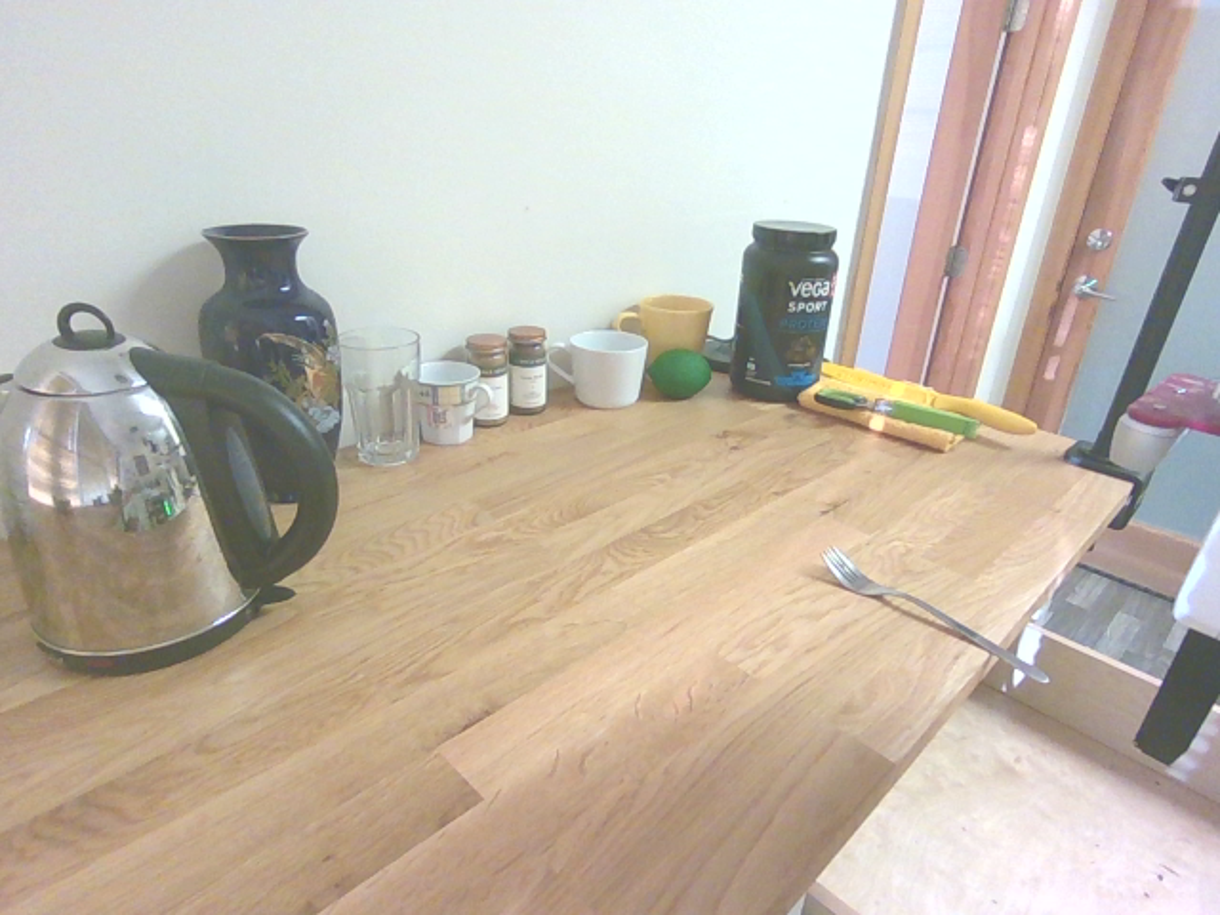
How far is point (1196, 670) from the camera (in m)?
0.353
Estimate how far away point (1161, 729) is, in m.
0.376
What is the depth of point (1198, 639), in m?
0.347
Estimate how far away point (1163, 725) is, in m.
0.375
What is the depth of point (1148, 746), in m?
0.385
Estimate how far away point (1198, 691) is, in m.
0.356
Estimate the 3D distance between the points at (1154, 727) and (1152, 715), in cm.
0.7
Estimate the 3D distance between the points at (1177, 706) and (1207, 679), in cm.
2.4
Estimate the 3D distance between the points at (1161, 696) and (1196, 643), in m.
0.039
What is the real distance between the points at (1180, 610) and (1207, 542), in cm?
3.2
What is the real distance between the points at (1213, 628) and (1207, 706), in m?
0.076
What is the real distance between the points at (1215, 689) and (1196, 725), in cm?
2.5
